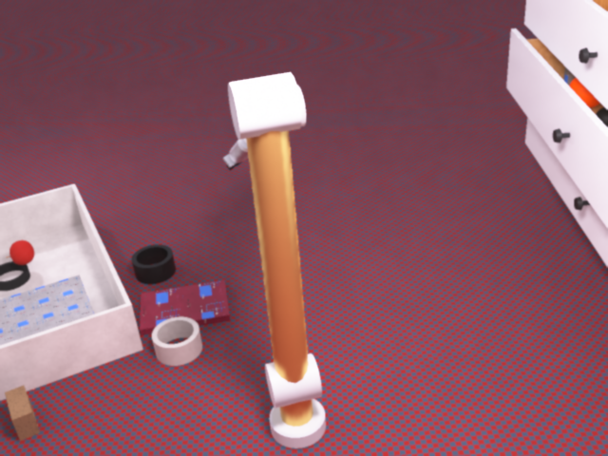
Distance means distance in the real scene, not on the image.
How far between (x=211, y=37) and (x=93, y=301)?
194.6 cm

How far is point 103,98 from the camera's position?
9.119 ft

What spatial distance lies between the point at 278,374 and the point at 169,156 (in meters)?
1.247

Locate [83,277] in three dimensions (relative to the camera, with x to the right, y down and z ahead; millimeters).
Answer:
(-536, 121, 1765)

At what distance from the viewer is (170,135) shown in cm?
244.3

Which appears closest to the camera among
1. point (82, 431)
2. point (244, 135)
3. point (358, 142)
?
point (244, 135)

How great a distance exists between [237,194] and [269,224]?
1.042 m

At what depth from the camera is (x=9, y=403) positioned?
1346 millimetres

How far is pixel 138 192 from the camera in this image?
2.119 m

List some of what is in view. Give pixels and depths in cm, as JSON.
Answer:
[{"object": "book", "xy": [184, 304], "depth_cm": 162.4}]

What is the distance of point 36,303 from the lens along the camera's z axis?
1577mm

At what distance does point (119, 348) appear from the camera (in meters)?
1.501

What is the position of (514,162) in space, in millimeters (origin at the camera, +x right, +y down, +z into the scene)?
(607, -188, 2099)

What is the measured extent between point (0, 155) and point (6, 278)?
77.2 cm

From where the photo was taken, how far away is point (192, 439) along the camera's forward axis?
1.312 metres

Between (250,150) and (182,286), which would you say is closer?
(250,150)

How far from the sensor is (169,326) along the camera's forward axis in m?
1.530
